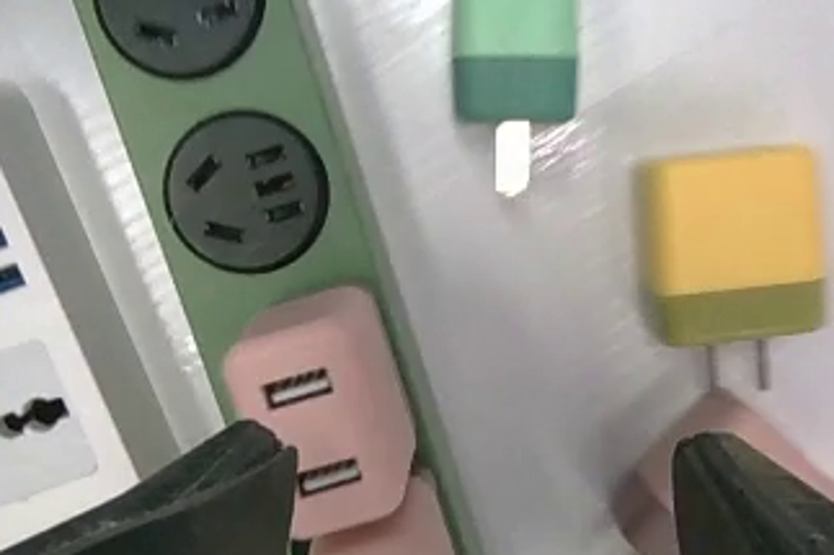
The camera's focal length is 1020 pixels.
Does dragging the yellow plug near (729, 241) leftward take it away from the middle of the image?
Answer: no
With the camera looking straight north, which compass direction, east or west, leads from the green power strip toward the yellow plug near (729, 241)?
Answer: east
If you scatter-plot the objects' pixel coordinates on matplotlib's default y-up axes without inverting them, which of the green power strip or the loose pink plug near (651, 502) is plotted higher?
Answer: the loose pink plug
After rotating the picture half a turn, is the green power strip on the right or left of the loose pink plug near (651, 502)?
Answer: right
